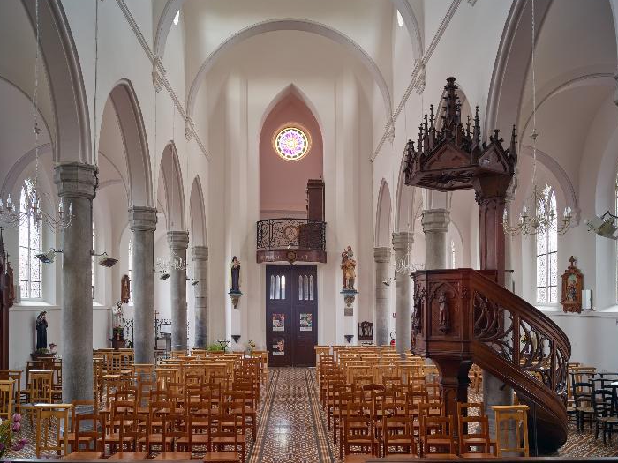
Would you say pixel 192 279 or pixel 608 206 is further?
pixel 192 279

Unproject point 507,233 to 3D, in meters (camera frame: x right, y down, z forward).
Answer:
(3.25, 0.03, 10.77)

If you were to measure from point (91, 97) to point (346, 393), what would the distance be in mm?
6846

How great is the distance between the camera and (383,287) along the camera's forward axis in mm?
24847

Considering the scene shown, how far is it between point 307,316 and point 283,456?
16.5 m

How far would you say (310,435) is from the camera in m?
12.0

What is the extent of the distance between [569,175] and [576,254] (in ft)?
7.13

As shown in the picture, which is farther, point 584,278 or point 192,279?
point 192,279

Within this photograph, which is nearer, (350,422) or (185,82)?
(350,422)

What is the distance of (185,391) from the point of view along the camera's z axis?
10.5 m

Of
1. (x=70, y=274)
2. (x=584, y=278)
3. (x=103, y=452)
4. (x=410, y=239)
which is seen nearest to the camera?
(x=103, y=452)

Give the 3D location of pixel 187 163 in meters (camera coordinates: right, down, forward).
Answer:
(-4.00, -2.24, 21.60)

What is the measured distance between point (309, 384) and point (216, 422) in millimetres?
10632

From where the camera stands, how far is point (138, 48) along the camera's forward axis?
1515cm

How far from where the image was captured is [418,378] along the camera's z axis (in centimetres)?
1289

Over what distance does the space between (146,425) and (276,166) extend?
836 inches

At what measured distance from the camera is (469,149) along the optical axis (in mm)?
10118

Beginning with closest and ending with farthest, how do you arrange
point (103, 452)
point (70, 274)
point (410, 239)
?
point (103, 452)
point (70, 274)
point (410, 239)

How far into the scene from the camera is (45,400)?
13480 millimetres

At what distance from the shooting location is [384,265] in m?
25.2

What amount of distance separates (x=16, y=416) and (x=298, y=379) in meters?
17.5

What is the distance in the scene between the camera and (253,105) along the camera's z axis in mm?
27122

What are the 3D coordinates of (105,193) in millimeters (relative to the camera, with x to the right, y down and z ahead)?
(-8189, -1528, 26342)
